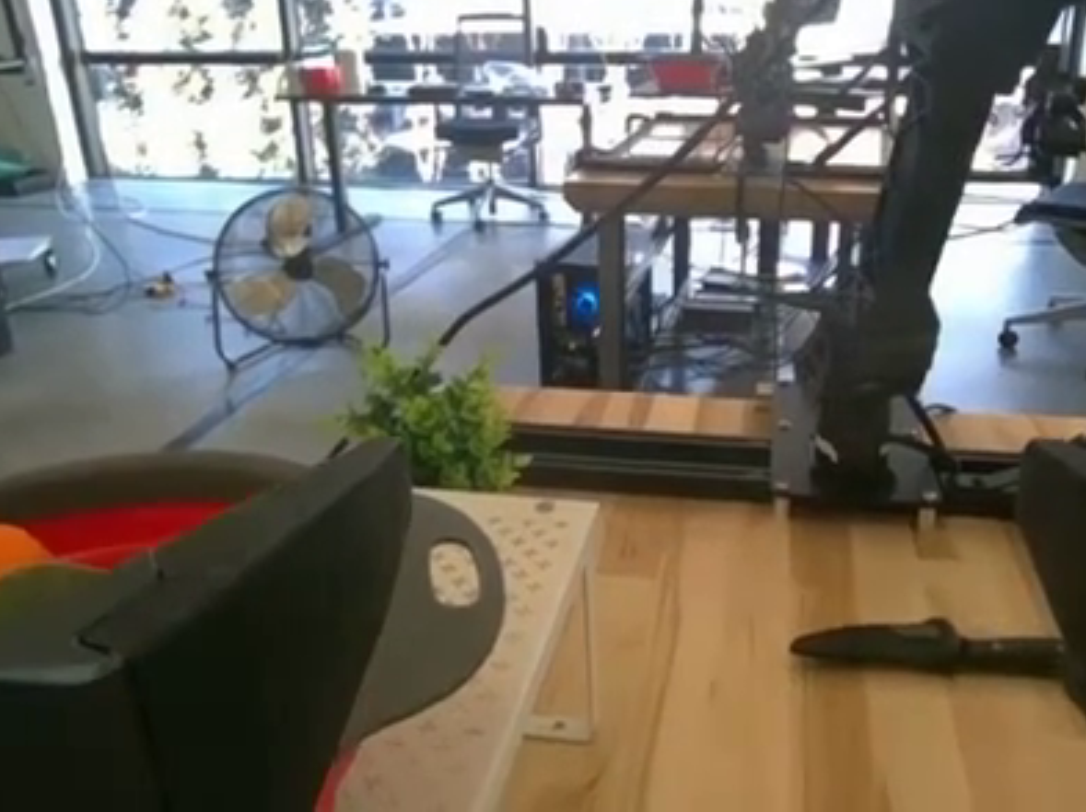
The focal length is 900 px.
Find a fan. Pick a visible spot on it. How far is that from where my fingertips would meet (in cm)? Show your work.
Where the fingertips would meet: at (732, 479), depth: about 11.0 cm
Fan: at (297, 274), depth: about 310.0 cm
Ahead = object depth - fingertip depth = 310.0 - 11.0 = 299.0 cm
Right of the fingertips: about -123.4 cm
Down from the fingertips: about -18.8 cm
Distance = sqrt(ahead^2 + right^2 + down^2) = sqrt(299.0^2 + (-123.4)^2 + (-18.8)^2) = 324.0 cm
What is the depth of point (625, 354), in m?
2.152
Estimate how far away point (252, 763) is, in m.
0.072
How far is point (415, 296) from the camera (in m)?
3.639
